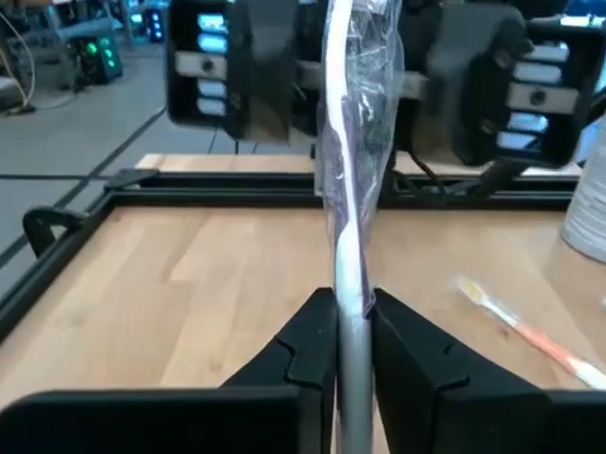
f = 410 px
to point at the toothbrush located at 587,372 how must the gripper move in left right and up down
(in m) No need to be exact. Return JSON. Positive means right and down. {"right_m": 0.22, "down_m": 0.17}
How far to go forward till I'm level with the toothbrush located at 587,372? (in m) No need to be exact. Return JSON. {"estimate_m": 0.18}
